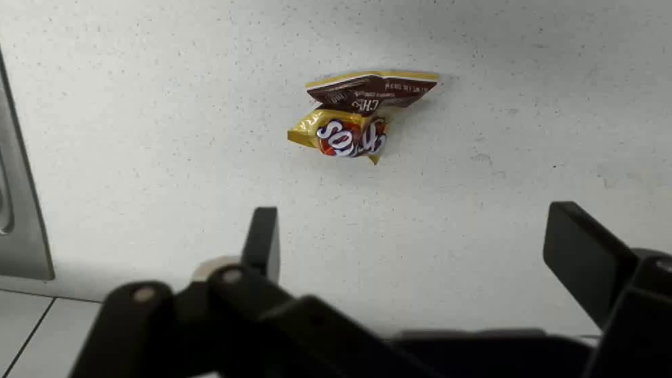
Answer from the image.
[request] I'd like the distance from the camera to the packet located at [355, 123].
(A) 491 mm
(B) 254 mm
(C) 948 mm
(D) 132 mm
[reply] (A)
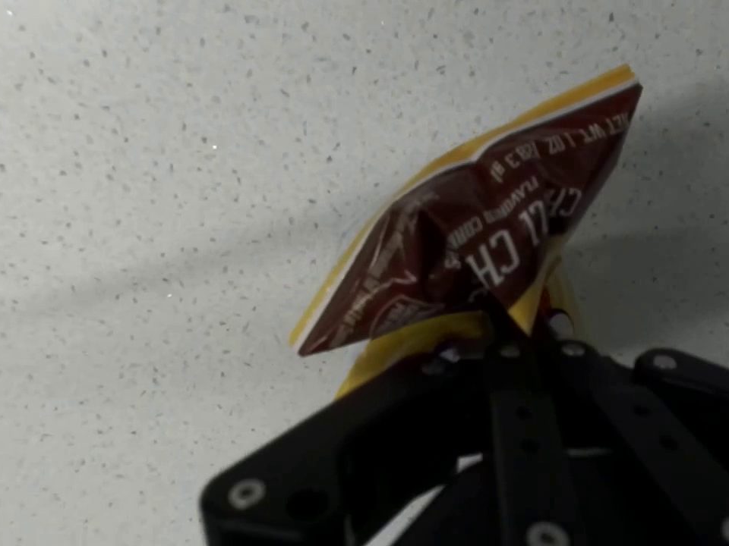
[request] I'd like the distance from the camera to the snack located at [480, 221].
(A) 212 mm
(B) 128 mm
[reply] (B)
